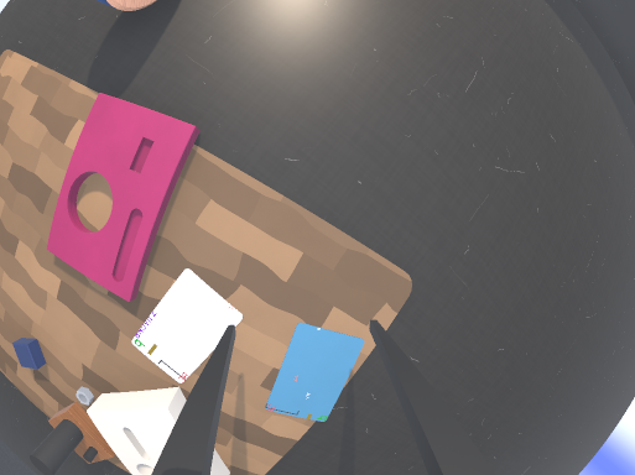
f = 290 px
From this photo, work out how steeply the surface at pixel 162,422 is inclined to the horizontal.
~0°
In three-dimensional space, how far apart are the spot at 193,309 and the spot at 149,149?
~12 centimetres
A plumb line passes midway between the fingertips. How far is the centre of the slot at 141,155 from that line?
~15 centimetres
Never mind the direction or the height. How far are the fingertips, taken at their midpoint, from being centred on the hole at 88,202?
~17 centimetres
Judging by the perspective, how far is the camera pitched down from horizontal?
~81°
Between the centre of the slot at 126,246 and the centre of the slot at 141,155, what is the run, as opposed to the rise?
~6 centimetres
